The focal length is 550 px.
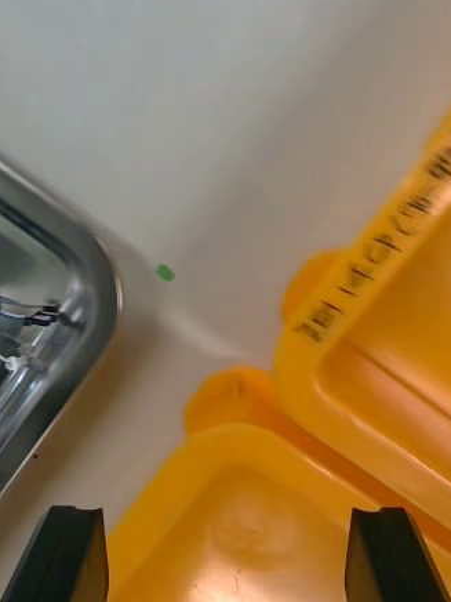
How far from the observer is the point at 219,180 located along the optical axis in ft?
0.739

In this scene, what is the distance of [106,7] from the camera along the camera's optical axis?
0.681 feet

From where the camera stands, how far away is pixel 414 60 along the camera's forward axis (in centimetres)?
20.8

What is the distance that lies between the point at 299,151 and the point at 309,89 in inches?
0.98

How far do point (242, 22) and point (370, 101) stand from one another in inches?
2.36

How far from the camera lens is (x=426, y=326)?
23.5cm

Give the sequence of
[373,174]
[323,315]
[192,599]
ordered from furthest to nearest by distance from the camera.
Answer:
1. [192,599]
2. [373,174]
3. [323,315]

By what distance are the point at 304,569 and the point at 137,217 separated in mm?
187

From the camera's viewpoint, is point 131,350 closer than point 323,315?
No

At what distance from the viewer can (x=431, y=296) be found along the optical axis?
23.2cm

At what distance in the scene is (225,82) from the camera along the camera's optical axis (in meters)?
0.214

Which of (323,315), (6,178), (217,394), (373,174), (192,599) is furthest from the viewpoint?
(192,599)

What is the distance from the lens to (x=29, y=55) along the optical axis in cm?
21.4

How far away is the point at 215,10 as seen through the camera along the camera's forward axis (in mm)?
206

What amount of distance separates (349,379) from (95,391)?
0.119 metres

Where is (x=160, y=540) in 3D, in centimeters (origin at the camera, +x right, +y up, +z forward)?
(-2.2, -8.2, 19.3)

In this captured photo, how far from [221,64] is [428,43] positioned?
8.2 cm

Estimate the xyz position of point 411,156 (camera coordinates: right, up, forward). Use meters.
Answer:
(0.076, 0.059, 0.219)

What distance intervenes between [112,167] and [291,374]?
11.7 centimetres

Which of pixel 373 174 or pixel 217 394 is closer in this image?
pixel 373 174

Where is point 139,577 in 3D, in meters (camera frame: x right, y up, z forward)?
(-0.042, -0.136, 0.279)

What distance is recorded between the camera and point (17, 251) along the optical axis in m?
0.237

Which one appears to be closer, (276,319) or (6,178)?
(6,178)
